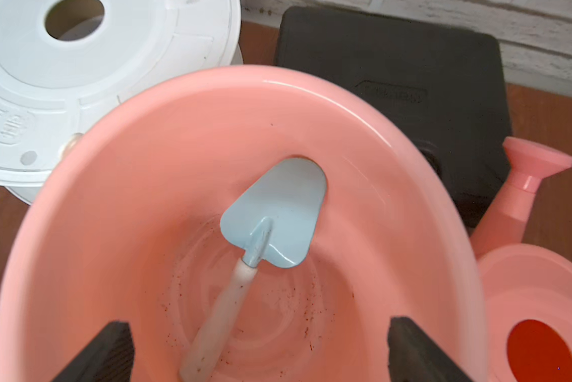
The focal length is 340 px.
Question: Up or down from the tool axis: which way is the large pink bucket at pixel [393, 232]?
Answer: Down

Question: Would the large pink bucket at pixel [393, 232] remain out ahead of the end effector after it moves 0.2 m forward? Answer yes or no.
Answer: No

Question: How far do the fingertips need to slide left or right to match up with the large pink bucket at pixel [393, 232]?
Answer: Right by 3.1 in

